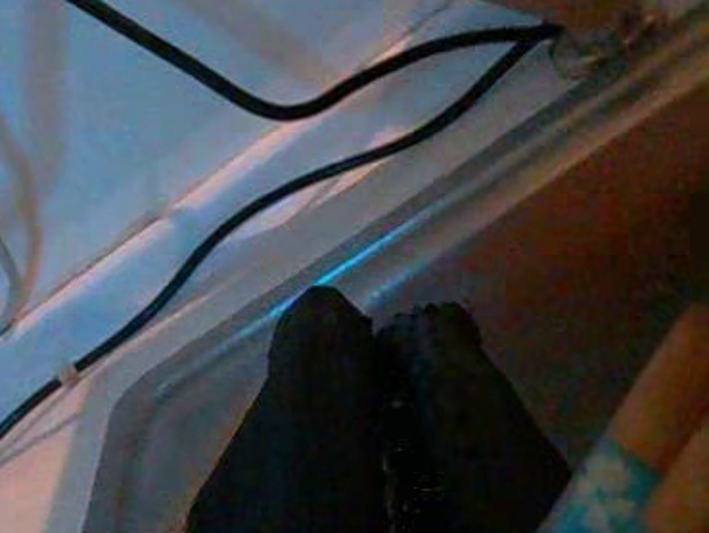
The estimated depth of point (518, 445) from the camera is 70mm.
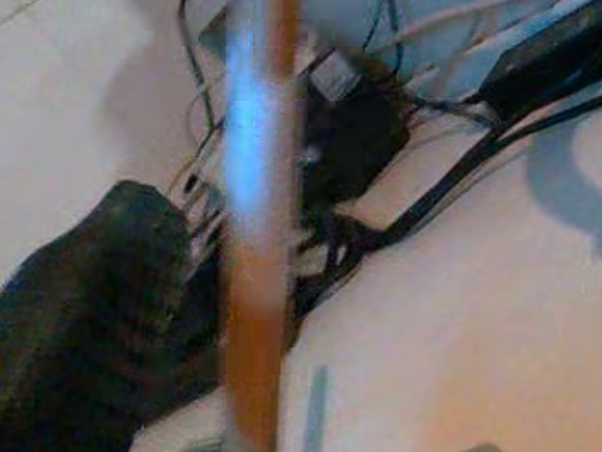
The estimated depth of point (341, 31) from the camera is 613mm.
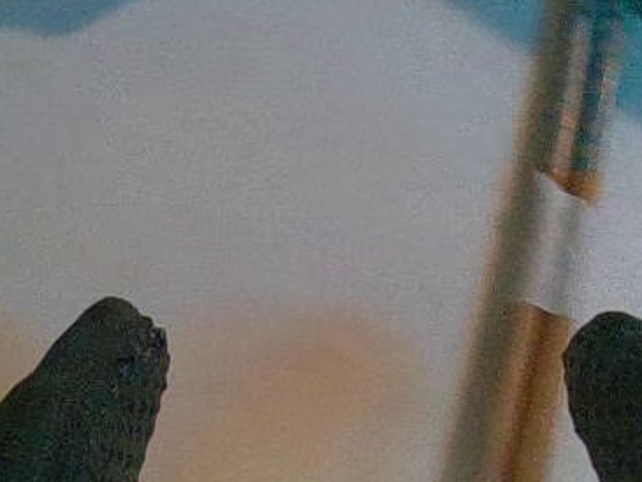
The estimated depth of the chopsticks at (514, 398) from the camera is 144mm.
